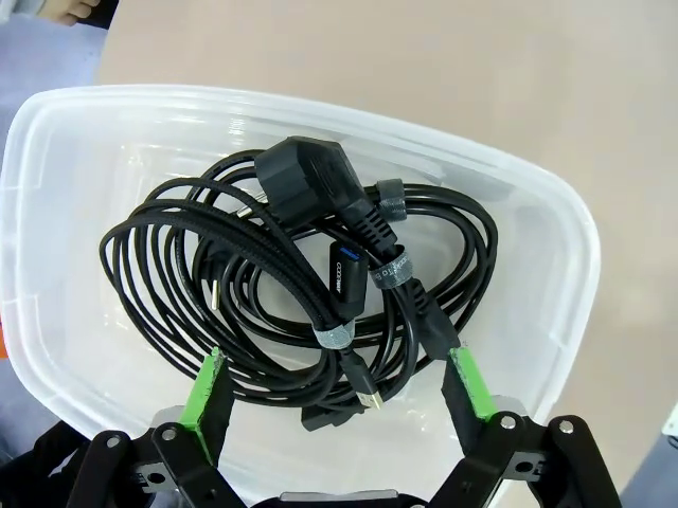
is the point at 349,430 closer than 0.14 m to the camera
Return JSON. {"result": false}
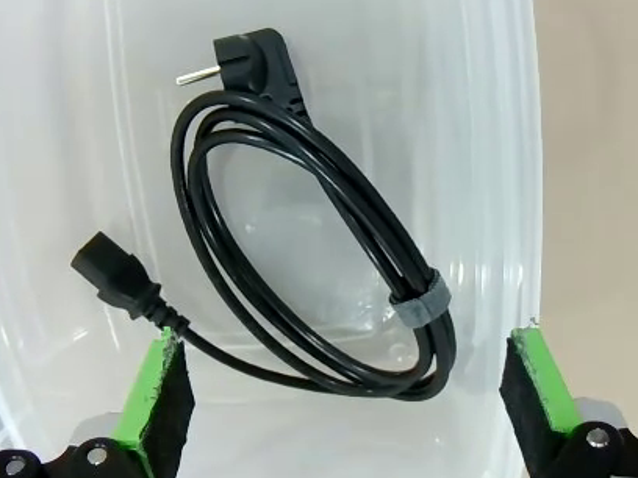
is the point at 412,188 closer than 0.13 m to the camera
Return JSON. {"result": false}
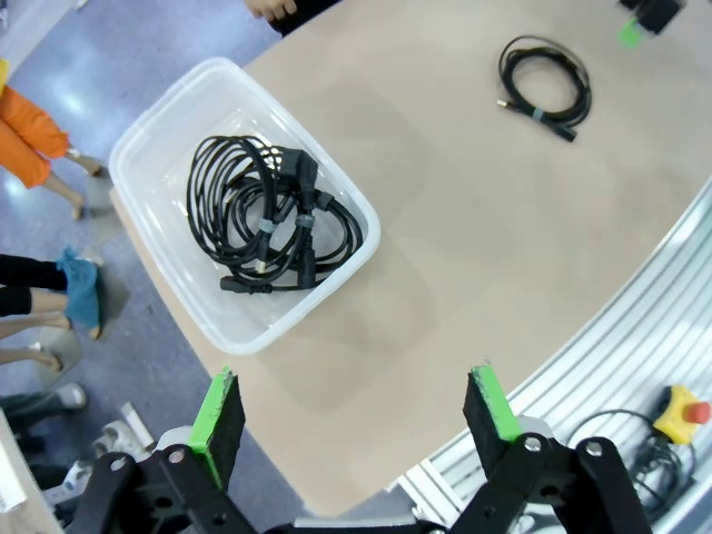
is the point at 368,95 closer than 0.22 m to the camera
Return JSON. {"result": false}
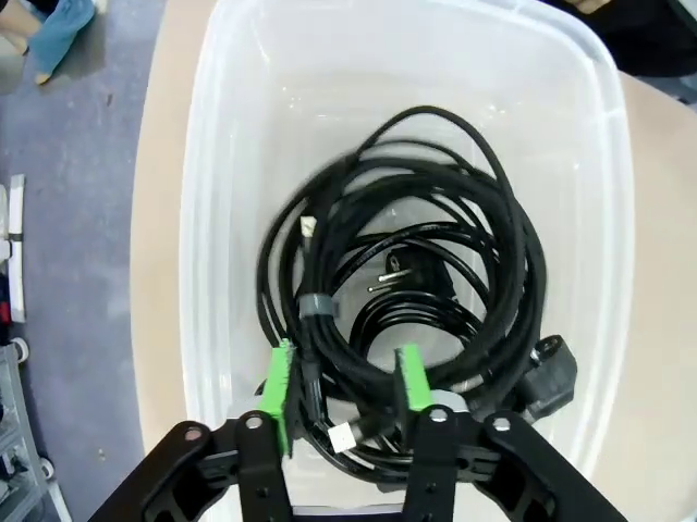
is the point at 611,197 closer than 0.1 m to the camera
Return JSON. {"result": false}
